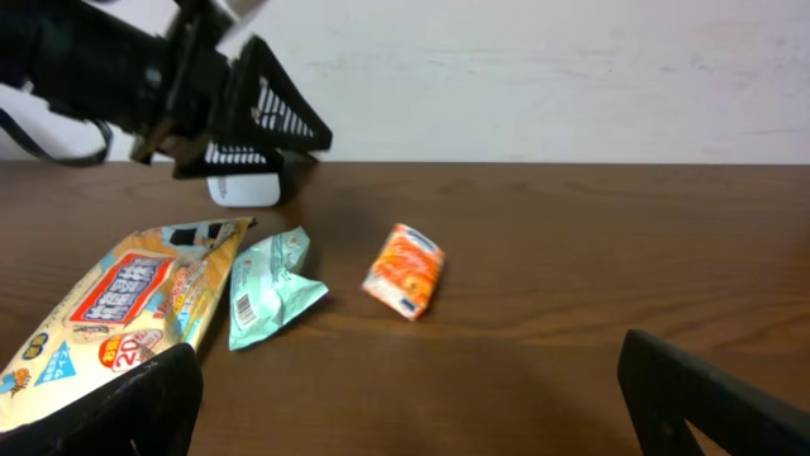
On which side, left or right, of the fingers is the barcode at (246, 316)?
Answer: left
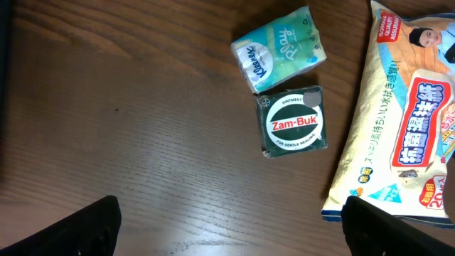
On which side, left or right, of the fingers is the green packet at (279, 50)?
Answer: right
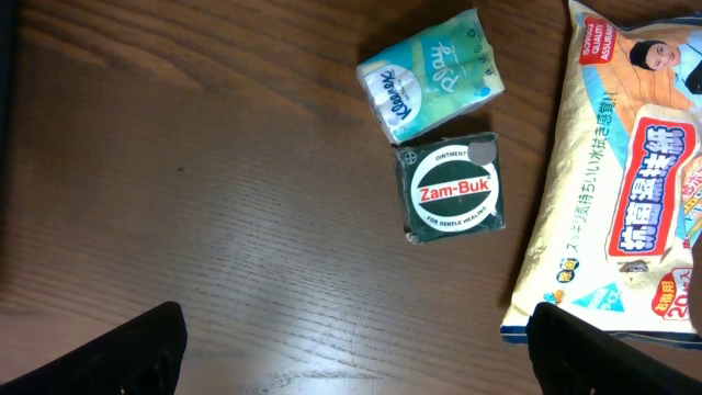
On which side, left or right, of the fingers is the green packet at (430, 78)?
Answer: right
